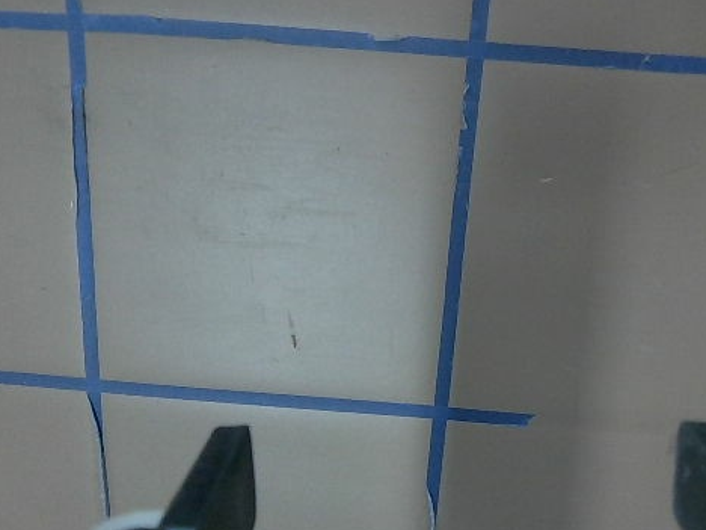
- the spot at (365, 203) camera distance: 43.9 cm
- camera depth of the spot at (308, 411): 48.5 cm
- depth to the spot at (374, 320): 46.1 cm
- the spot at (219, 405) range from camera: 49.0 cm
- the spot at (240, 204) distance from lens: 44.9 cm
- the spot at (326, 317) z distance from camera: 46.4 cm
- distance camera to the spot at (495, 461): 48.1 cm
